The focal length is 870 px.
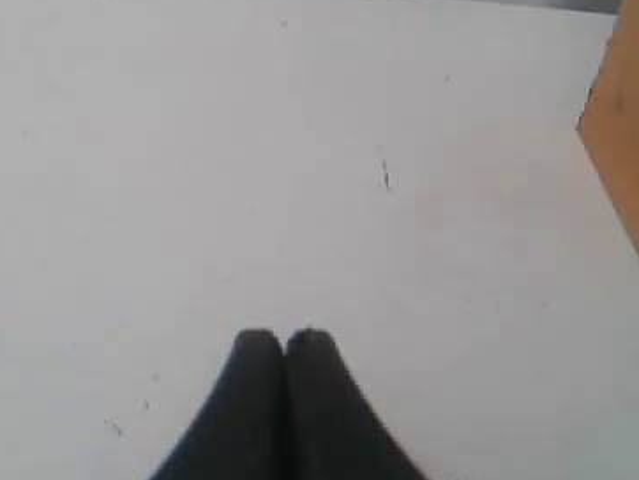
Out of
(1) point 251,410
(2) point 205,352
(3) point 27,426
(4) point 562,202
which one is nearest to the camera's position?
(1) point 251,410

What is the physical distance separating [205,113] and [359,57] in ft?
0.447

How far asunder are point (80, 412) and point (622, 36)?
34.8 cm

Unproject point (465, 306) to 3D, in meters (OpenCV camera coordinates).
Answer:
(0.068, 0.031, 0.420)

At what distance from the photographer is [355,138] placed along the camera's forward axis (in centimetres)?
52.0

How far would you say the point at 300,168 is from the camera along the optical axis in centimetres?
48.9

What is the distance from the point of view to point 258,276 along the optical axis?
41.5 centimetres

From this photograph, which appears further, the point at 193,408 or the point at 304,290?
the point at 304,290

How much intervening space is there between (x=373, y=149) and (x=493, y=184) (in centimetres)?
7.2

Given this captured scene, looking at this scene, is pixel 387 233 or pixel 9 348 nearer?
pixel 9 348

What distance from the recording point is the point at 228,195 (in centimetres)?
46.1

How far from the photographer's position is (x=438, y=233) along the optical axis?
0.461 m

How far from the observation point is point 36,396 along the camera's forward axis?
343 millimetres

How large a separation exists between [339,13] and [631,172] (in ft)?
0.882

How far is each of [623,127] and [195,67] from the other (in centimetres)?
26.5

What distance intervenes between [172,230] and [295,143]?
0.110 meters

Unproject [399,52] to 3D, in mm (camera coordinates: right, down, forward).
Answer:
(57, -134, 613)

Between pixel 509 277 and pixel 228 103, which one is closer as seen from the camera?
pixel 509 277

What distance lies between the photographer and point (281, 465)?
3.60 inches

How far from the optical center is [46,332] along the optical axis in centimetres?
36.9

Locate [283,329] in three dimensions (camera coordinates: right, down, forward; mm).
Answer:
(-16, 39, 391)

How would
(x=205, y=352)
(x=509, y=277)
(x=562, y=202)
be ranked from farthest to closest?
(x=562, y=202) → (x=509, y=277) → (x=205, y=352)

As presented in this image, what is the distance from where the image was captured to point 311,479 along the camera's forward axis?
84 millimetres
